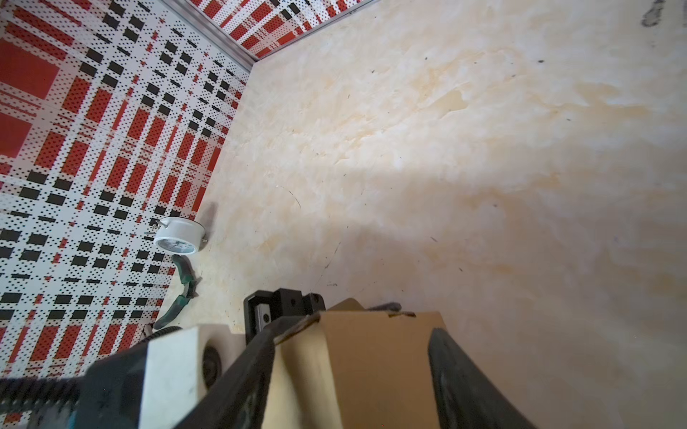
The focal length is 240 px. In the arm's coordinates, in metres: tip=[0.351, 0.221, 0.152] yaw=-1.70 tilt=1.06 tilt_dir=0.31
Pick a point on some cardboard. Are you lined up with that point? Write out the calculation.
Cardboard: at (351, 376)
Spot straight below the gripper: (449, 338)
Gap right in the picture ~ 0.000 m
Gap up in the picture ~ -0.010 m
Picture right, in the arm's axes = (cos(yaw), sin(yaw)) = (cos(-1.70), sin(-1.70)) = (-0.129, -0.992)
Picture up, in the arm's axes = (-sin(yaw), cos(yaw)) = (0.992, -0.129)
Move = gap right * picture right + gap up * picture up = 0.000 * (-0.129, -0.992) + (-0.010) * (0.992, -0.129) = (-0.010, 0.001) m
New position = tip + move = (0.351, 0.221) + (-0.010, 0.001) = (0.341, 0.222) m
Distance to move = sqrt((-0.010)**2 + 0.001**2) = 0.010 m
Lined up (within 0.02 m)? 0.010 < 0.02, so yes
